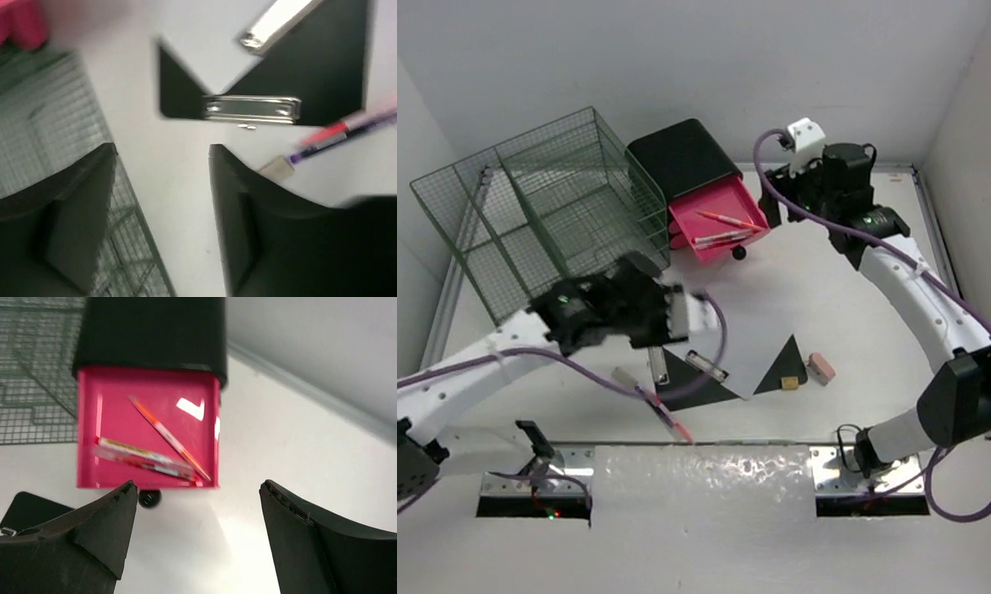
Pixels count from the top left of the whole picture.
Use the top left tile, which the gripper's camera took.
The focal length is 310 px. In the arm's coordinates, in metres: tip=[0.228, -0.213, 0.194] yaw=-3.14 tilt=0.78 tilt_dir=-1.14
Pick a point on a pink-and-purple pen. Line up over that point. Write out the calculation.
Pink-and-purple pen: at (357, 125)
Where the gripper would land: (240, 100)
Error right in the image ≈ 0.114 m
Error up in the image ≈ -0.019 m
Image right, in the arm's axes = (cos(yaw), sin(yaw)) = (cos(-3.14), sin(-3.14)) = (-1.000, -0.002)
Image up, in the arm's axes = (-sin(yaw), cos(yaw)) = (0.002, -1.000)
Move = error right × image right + error up × image up = 0.114 × (-1.000, -0.002) + (-0.019) × (0.002, -1.000) = (-0.114, 0.019) m
Target = tip + move = (0.228, -0.213) + (-0.114, 0.019) = (0.114, -0.194) m
Distance to move = √((-0.114)² + 0.019²) = 0.116 m
Lined up before the move (within 0.02 m)? 0.116 ≥ 0.02, so no
